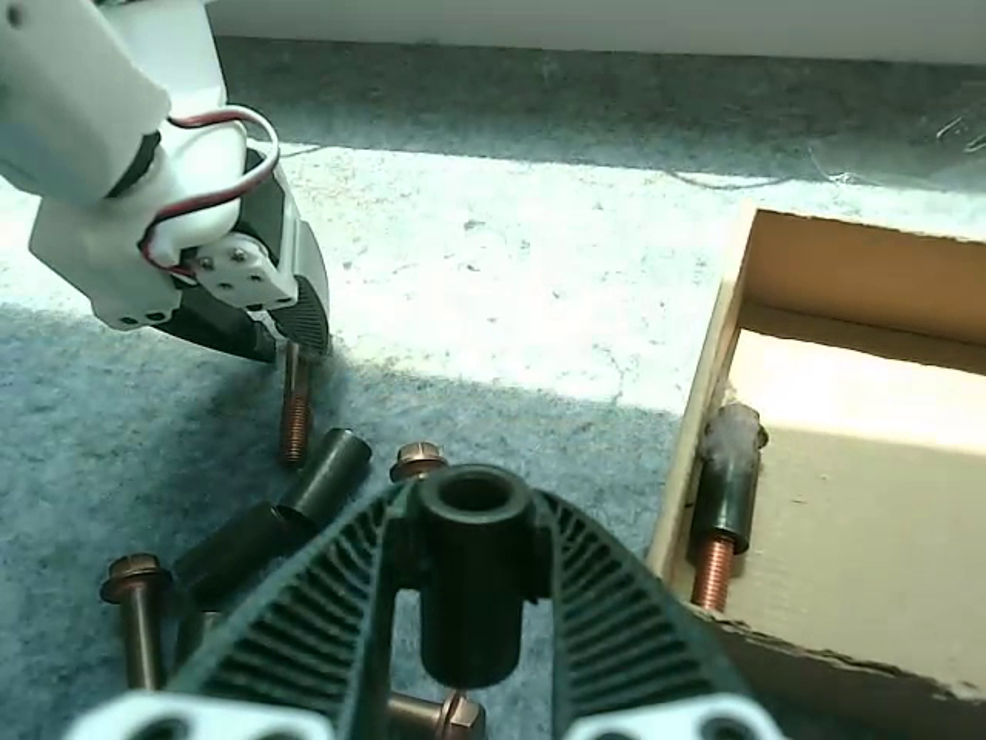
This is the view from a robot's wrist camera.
the sleeve aperture needed ... 0.8 inches.
the sleeve maximum length ... 1.5 inches.
depth at the sleeve ... 4.5 inches.
